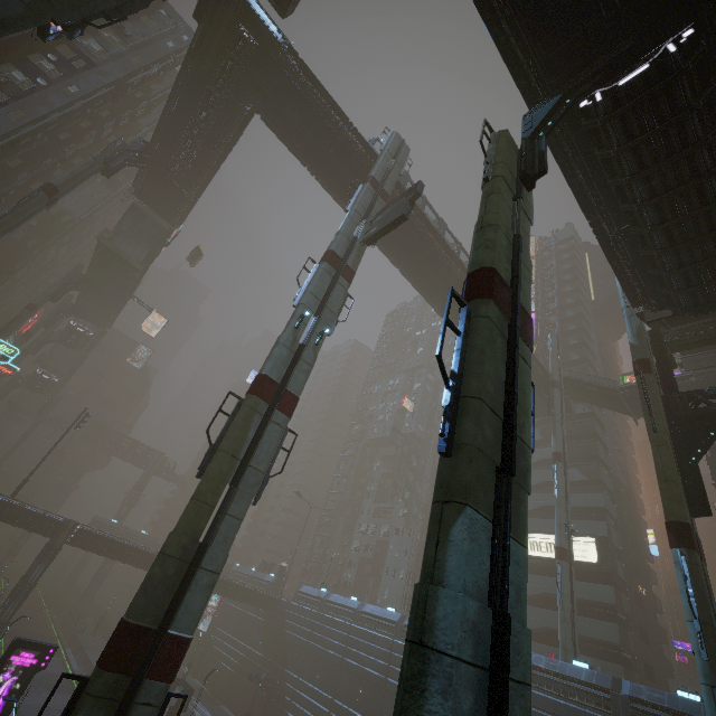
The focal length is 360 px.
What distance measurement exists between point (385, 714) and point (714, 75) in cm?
4498

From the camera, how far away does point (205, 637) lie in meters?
51.5

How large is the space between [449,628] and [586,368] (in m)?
54.4

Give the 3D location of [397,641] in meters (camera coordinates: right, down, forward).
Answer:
(3.70, 26.41, 33.34)

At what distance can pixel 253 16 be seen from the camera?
78.1ft

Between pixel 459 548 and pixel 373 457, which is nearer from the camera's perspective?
pixel 459 548

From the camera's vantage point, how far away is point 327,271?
1986 centimetres

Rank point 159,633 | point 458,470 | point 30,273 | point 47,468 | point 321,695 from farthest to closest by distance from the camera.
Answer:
1. point 47,468
2. point 30,273
3. point 321,695
4. point 159,633
5. point 458,470

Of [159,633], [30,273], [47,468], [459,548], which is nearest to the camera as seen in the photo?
[459,548]

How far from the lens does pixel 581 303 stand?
5800 cm

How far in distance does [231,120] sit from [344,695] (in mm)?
52768

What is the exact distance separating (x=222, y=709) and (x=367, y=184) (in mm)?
58169

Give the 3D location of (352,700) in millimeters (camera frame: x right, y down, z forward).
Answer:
(-466, 31757, 33156)

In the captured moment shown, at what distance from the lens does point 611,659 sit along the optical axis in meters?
32.3

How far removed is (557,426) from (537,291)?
35.5m

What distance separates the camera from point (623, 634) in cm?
3256

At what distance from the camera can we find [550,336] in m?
45.4

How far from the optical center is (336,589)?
60.4m

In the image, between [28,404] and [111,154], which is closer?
[111,154]

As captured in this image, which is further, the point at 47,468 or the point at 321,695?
the point at 47,468

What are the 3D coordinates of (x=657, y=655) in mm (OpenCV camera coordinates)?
(31243, 31010, 37375)

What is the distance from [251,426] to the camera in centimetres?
1438

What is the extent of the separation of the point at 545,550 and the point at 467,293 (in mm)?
42758
